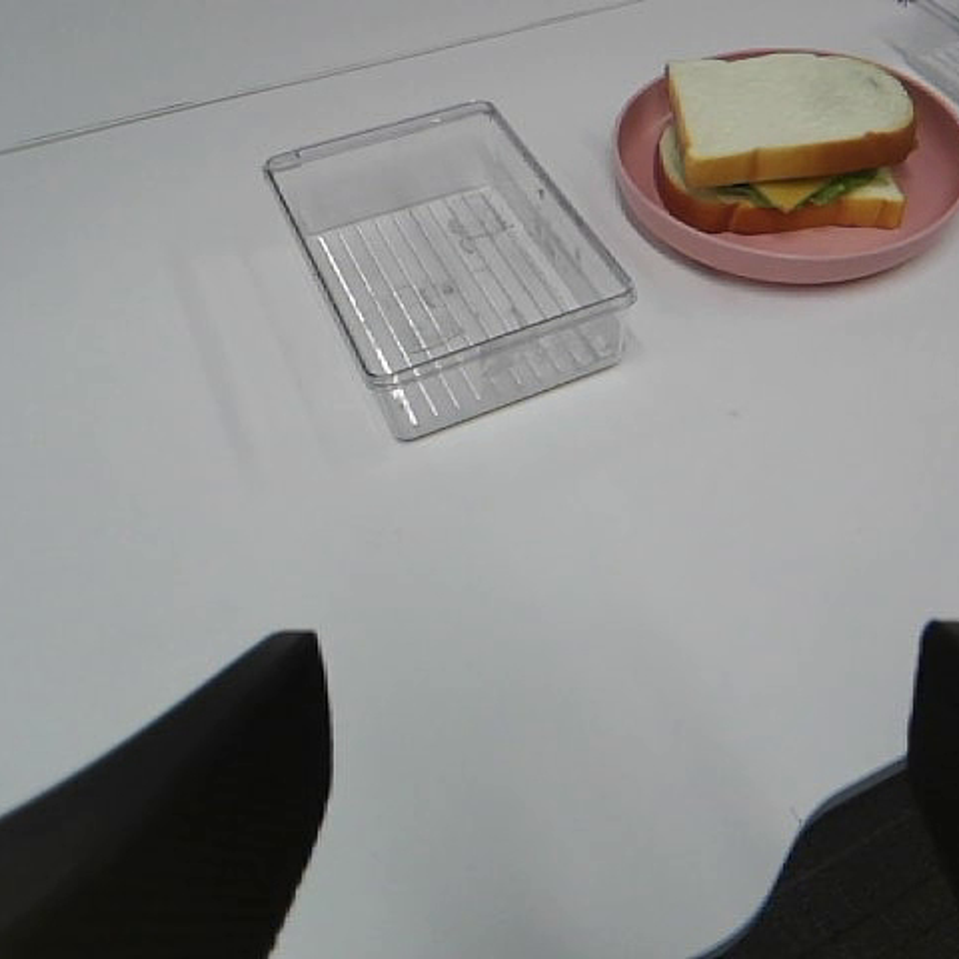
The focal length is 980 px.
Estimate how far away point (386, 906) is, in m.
0.336
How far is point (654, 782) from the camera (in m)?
0.363
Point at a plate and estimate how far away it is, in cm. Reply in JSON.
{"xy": [828, 254], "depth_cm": 55.2}
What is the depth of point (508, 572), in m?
0.422
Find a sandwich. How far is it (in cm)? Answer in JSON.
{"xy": [784, 140], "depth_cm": 53.4}
